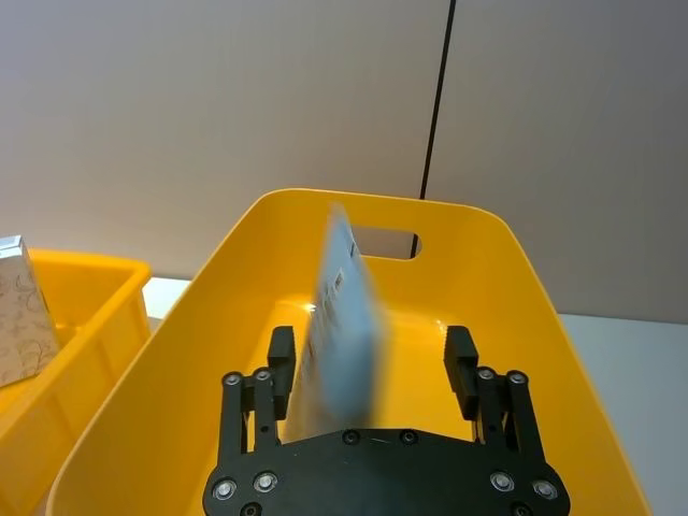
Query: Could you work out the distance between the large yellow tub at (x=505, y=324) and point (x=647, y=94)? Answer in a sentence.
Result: The Euclidean distance from the large yellow tub at (x=505, y=324) to point (x=647, y=94) measures 21.0 centimeters.
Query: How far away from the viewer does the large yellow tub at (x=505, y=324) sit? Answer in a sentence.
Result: Seen from the camera, the large yellow tub at (x=505, y=324) lies at a depth of 30.4 centimeters.
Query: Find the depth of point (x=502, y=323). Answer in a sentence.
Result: From the viewpoint of this photo, point (x=502, y=323) is 31.1 centimeters away.
